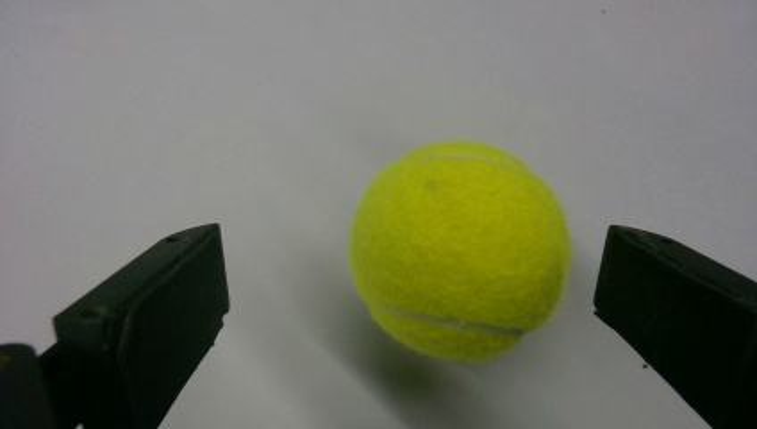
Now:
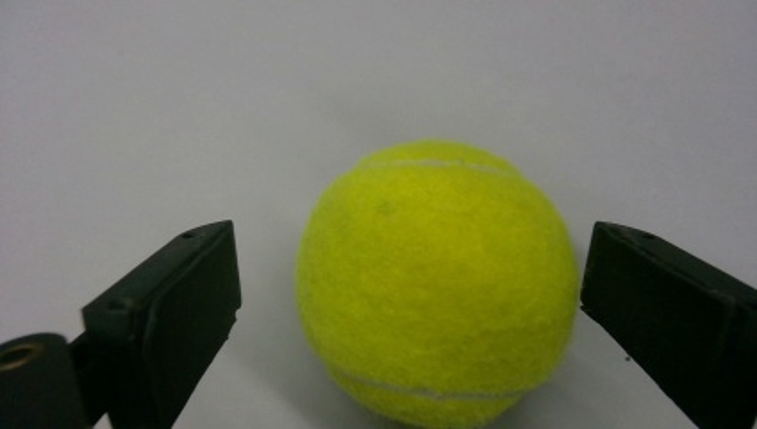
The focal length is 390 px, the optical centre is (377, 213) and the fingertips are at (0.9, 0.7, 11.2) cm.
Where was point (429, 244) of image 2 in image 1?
[464, 212]
